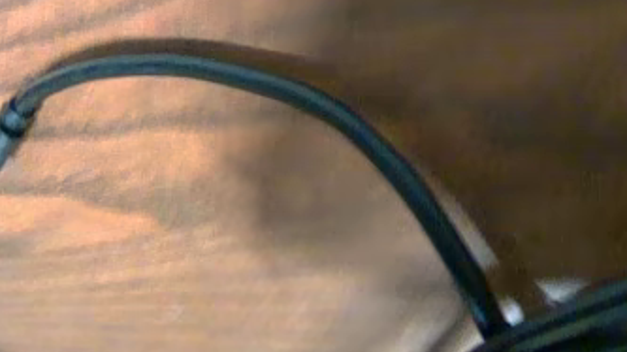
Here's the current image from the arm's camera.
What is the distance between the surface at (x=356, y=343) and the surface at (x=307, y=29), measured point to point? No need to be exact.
6 cm
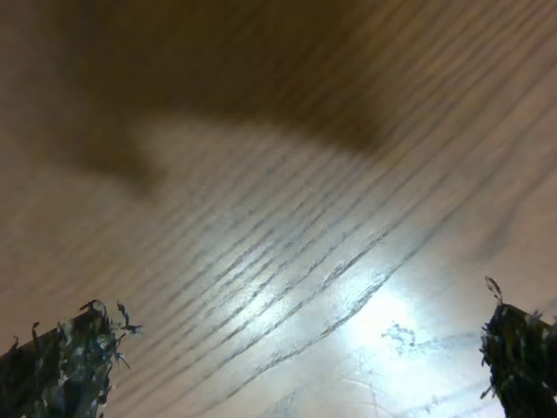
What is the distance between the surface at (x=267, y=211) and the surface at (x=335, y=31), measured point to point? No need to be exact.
7 cm
